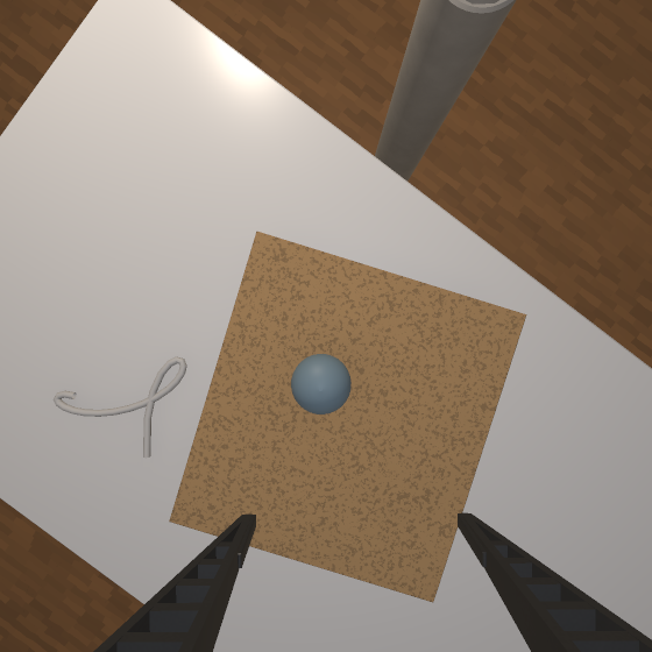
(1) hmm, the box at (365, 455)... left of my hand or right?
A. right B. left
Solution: A
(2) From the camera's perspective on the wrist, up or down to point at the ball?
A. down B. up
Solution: B
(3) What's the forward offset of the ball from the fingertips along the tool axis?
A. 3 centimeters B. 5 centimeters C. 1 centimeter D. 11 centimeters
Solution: D
